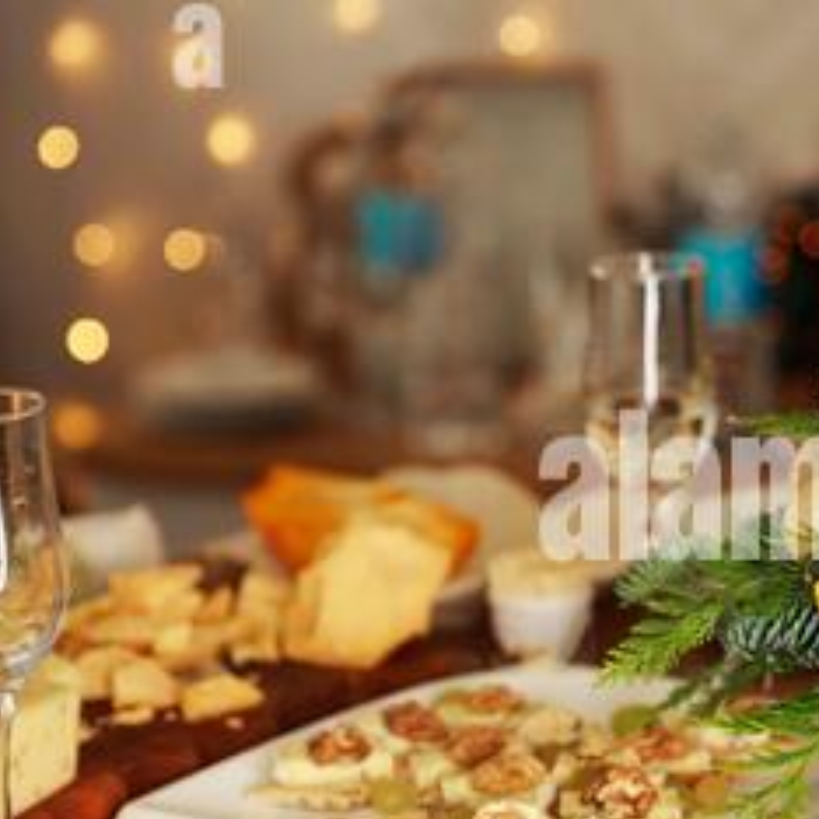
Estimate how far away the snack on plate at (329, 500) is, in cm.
138.3
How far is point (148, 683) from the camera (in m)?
1.199
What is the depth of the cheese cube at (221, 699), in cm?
120.4
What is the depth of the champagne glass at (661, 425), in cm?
133.0
